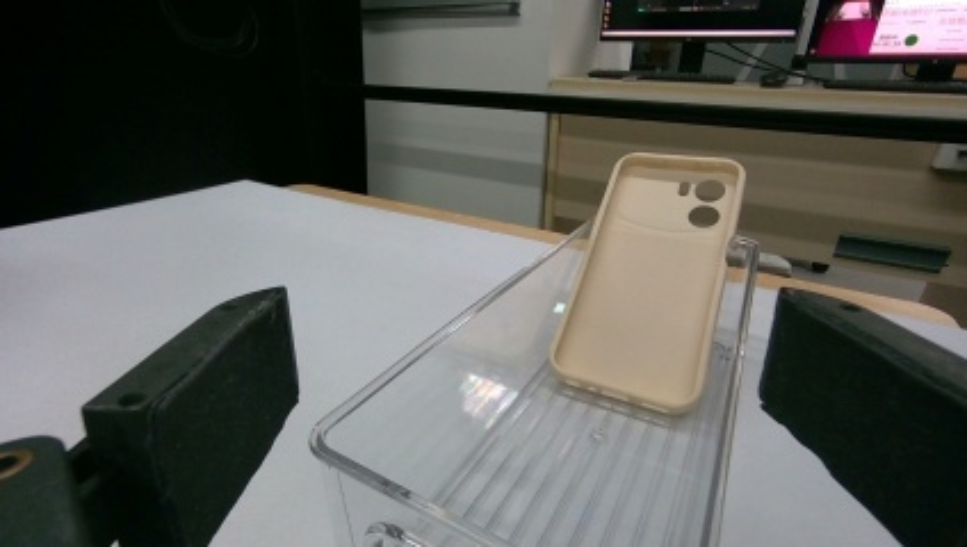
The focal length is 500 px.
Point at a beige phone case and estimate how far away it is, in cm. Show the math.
Location: (632, 340)
Edge pixels: (587, 253), (718, 292)
Span in the image = sqrt((718 - 587)**2 + (292 - 253)**2) = 137 px
Real span ~ 7.8 cm
Distance = focal length * real span / span in the image = 500 * 7.8 / 137 = 28.5 cm
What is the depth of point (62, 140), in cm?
116.2
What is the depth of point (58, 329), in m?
0.317
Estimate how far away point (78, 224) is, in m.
0.505
